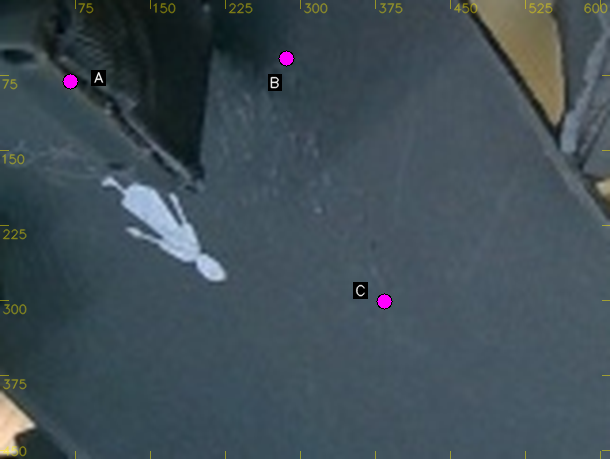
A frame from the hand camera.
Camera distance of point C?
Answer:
10.6 cm.
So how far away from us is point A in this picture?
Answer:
7.4 cm.
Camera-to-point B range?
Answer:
9.6 cm.
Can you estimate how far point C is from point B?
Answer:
3.3 cm.
